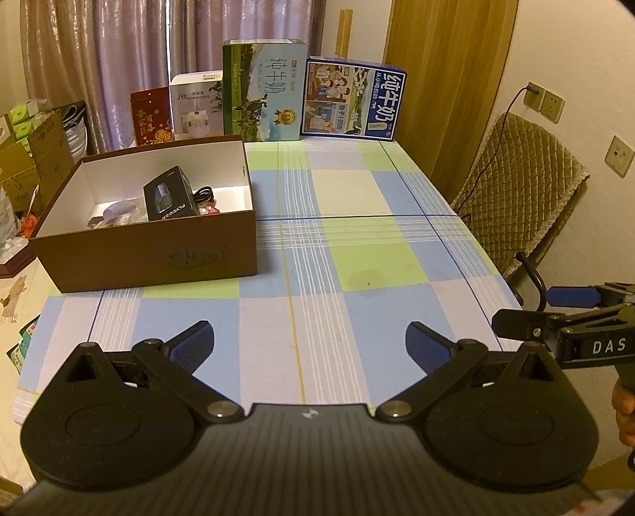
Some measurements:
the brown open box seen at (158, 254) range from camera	14 in
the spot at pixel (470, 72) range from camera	30 in
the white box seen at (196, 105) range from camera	25 in
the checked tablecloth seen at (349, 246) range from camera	19 in
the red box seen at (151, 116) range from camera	24 in
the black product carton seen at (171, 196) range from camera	17 in
